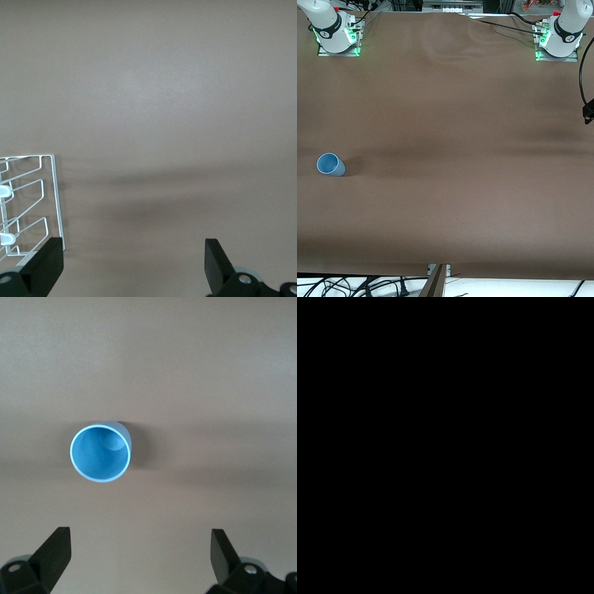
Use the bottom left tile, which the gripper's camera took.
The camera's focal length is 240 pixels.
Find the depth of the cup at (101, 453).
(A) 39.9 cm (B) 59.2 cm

A

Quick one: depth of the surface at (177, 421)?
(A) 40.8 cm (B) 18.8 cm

A

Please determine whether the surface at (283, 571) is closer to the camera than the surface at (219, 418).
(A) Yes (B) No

B

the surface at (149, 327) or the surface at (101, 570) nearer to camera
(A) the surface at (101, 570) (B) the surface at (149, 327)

B

